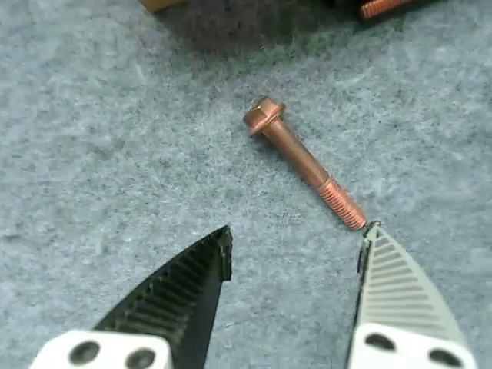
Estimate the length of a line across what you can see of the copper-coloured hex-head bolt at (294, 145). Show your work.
Real size ≈ 6.7 cm
Opposite edges: (253, 106), (356, 204)
Size in the image = √((356 - 253)² + (204 - 106)²) = 142 px
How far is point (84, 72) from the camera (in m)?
0.156
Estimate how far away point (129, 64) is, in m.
0.155
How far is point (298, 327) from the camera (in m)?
0.180
